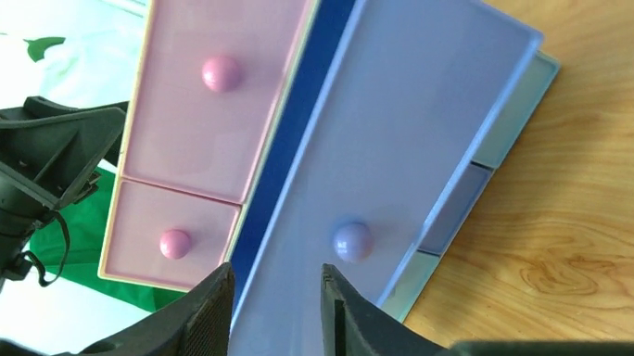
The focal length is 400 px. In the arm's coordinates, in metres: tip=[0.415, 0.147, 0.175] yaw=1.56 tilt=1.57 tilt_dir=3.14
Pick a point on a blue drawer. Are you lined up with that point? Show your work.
Blue drawer: pixel (412, 102)
Where the gripper would land if it went straight down: (579, 345)
Offset right in the picture ≈ 0.050 m (measured in the arm's xy plane; from this camera angle, the point appears left of the landing spot)
Offset up in the picture ≈ 0.065 m
Picture right, in the arm's axes = (cos(yaw), sin(yaw)) = (cos(1.56), sin(1.56)) = (0.011, 1.000)
Picture up, in the arm's axes = (-sin(yaw), cos(yaw)) = (-1.000, 0.011)
Move = offset right × picture right + offset up × picture up = 0.050 × (0.011, 1.000) + 0.065 × (-1.000, 0.011) = (-0.064, 0.051) m
Goal = tip + move = (0.415, 0.147) + (-0.064, 0.051) = (0.351, 0.198) m
Length of the move = √((-0.064)² + 0.051²) = 0.082 m
Lined up (within 0.02 m)? 0.082 ≥ 0.02, so no
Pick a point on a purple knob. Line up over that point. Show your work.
Purple knob: pixel (354, 241)
Where the gripper would land if it went straight down: (579, 345)
Offset right in the picture ≈ -0.008 m
Offset up in the picture ≈ 0.033 m
Picture right, in the arm's axes = (cos(yaw), sin(yaw)) = (cos(1.56), sin(1.56)) = (0.011, 1.000)
Picture up, in the arm's axes = (-sin(yaw), cos(yaw)) = (-1.000, 0.011)
Move = offset right × picture right + offset up × picture up = -0.008 × (0.011, 1.000) + 0.033 × (-1.000, 0.011) = (-0.033, -0.008) m
Goal = tip + move = (0.415, 0.147) + (-0.033, -0.008) = (0.382, 0.139) m
Length of the move = √((-0.033)² + (-0.008)²) = 0.034 m
Lined up to begin with (within 0.02 m)? 0.034 ≥ 0.02, so no
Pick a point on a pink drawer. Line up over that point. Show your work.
Pink drawer: pixel (221, 45)
Where the gripper would land if it went straight down: (579, 345)
Offset right in the picture ≈ 0.004 m
Offset up in the picture ≈ 0.134 m
Picture right, in the arm's axes = (cos(yaw), sin(yaw)) = (cos(1.56), sin(1.56)) = (0.011, 1.000)
Picture up, in the arm's axes = (-sin(yaw), cos(yaw)) = (-1.000, 0.011)
Move = offset right × picture right + offset up × picture up = 0.004 × (0.011, 1.000) + 0.134 × (-1.000, 0.011) = (-0.134, 0.005) m
Goal = tip + move = (0.415, 0.147) + (-0.134, 0.005) = (0.281, 0.152) m
Length of the move = √((-0.134)² + 0.005²) = 0.134 m
Lined up to begin with (within 0.02 m)? 0.134 ≥ 0.02, so no
